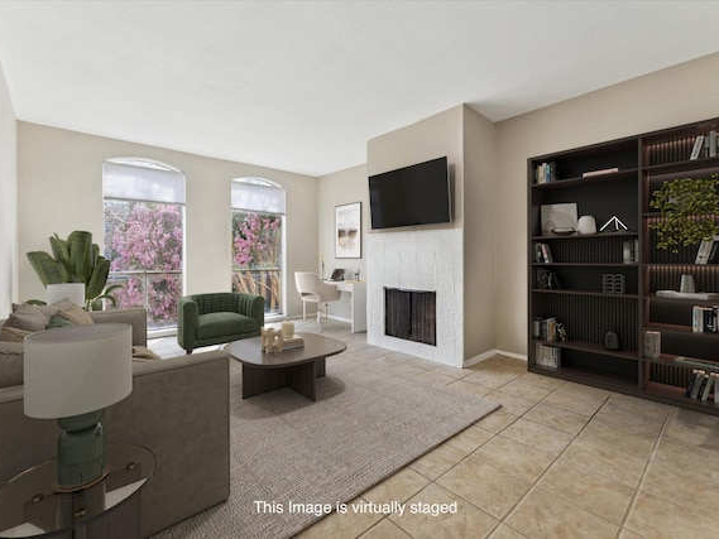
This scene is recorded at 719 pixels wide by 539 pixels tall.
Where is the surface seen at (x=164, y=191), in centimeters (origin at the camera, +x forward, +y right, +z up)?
(507, -288, 116)

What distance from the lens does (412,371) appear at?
3588 mm

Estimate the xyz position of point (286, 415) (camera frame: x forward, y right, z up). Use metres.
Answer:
(2.56, -0.55, -1.09)

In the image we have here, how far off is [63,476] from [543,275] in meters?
3.86

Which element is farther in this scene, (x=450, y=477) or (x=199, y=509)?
(x=450, y=477)

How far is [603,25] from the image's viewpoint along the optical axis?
248cm

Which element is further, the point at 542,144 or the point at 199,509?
the point at 542,144

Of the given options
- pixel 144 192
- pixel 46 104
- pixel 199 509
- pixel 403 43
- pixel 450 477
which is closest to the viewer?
pixel 199 509

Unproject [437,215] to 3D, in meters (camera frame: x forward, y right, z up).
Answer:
(3.84, 0.86, 0.60)

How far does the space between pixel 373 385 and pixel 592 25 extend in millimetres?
3257

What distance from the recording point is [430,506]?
1.68 metres

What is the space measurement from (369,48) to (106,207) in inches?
164

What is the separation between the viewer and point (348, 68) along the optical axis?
9.79 feet

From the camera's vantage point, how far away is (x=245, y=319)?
157 inches

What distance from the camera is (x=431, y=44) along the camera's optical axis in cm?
265

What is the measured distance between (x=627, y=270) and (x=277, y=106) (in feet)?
12.6

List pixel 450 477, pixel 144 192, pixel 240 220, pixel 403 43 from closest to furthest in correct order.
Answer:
pixel 450 477 → pixel 403 43 → pixel 144 192 → pixel 240 220

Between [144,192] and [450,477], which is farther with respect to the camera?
[144,192]

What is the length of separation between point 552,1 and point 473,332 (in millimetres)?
2912

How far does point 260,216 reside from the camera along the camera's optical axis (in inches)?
247

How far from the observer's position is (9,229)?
3.47 meters

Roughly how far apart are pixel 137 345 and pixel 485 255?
3709 mm

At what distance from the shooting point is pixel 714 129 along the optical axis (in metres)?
2.70
